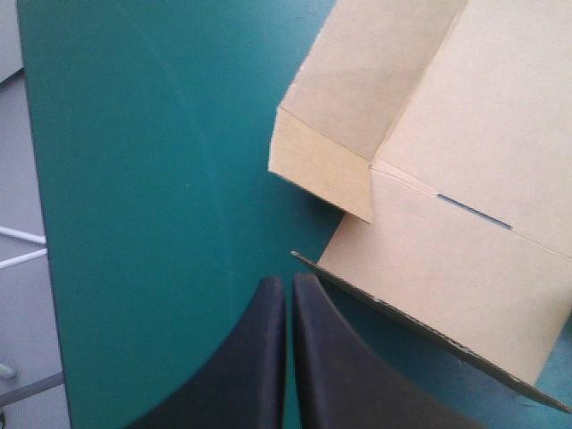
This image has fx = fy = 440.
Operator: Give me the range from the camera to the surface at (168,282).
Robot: 422 mm.
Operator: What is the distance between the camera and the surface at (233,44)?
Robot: 454 mm.
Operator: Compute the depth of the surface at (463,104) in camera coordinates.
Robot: 370 mm.
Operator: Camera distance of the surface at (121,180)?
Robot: 463 mm.
